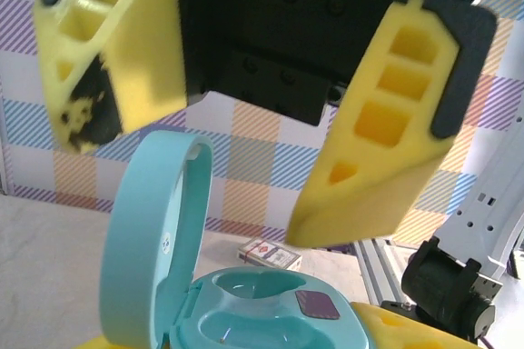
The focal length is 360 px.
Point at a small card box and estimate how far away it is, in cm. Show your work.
Pixel: (271, 254)
Endpoints: (239, 249), (300, 258)
Span in the image = sqrt((300 - 239)^2 + (258 - 249)^2) = 62 px
Real span ≈ 9.9 cm
Distance from the camera = focal length * real span / span in the image = 360 * 9.9 / 62 = 57.5 cm
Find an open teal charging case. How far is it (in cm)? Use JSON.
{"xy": [274, 334], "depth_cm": 7.5}
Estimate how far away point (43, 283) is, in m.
0.458
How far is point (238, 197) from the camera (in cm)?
71.6
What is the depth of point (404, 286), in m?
0.392
